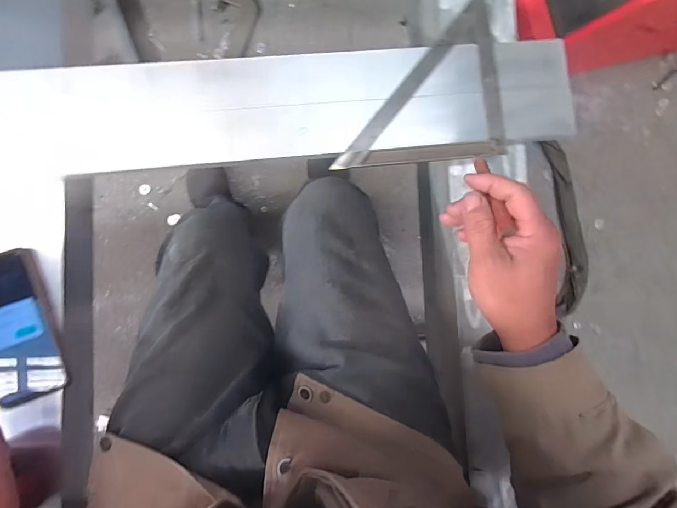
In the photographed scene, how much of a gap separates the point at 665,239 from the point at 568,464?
1.186 m

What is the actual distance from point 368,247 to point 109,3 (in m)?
1.076

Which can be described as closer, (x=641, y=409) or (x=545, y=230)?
(x=545, y=230)

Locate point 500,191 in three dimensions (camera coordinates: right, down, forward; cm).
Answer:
(13.8, -5.4, 32.9)

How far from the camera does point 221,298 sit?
0.436m

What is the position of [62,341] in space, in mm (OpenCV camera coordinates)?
(-307, 96, 419)

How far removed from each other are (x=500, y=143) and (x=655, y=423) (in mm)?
1130

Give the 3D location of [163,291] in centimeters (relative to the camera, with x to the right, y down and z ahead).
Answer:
(-19.9, 4.2, 42.8)

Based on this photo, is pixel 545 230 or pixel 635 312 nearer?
pixel 545 230

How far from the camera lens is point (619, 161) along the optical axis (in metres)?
1.123

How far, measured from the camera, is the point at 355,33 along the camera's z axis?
42.46 inches

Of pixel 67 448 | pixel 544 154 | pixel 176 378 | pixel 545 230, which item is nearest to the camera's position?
pixel 545 230

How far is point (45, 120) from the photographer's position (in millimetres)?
411

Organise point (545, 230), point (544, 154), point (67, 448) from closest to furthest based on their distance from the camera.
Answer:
point (545, 230), point (67, 448), point (544, 154)

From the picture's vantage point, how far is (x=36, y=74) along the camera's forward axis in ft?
1.296

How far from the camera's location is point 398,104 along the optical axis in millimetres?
447

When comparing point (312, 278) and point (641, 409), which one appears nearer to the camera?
point (312, 278)

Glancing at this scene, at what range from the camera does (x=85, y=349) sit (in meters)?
0.457

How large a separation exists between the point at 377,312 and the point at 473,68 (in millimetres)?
314

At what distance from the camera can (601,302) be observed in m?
1.127

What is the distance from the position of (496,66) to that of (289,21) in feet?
2.638

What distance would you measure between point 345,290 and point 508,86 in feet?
1.042

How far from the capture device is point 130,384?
39.0 cm
